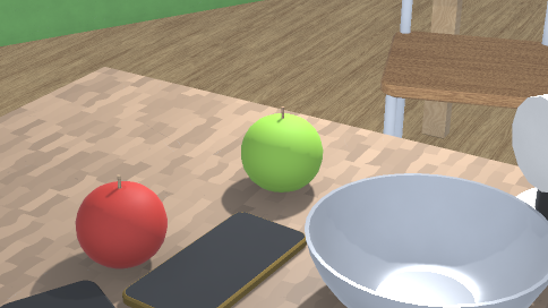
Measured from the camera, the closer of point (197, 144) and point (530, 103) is point (530, 103).
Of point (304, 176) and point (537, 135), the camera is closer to point (537, 135).
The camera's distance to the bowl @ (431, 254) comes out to 72 centimetres.
